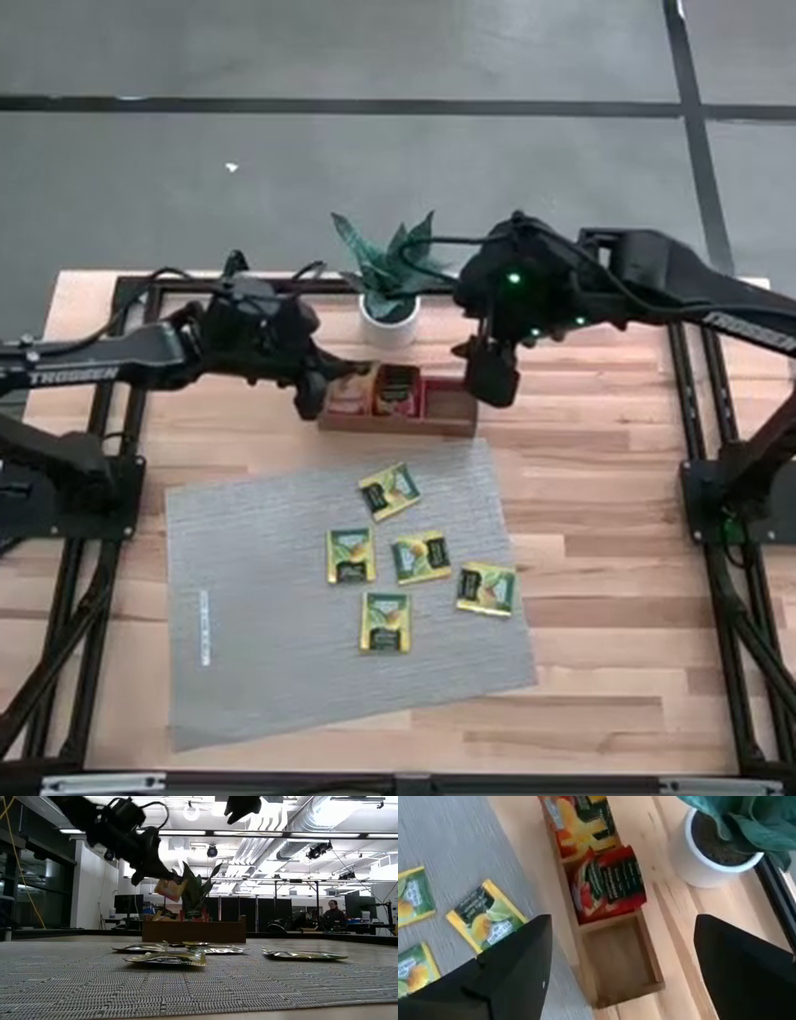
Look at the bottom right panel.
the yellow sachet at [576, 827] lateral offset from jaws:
left 3.3 centimetres
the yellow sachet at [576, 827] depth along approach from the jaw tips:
28.6 centimetres
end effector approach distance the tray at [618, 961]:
22.9 centimetres
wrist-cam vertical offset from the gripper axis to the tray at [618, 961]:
down 17.8 centimetres
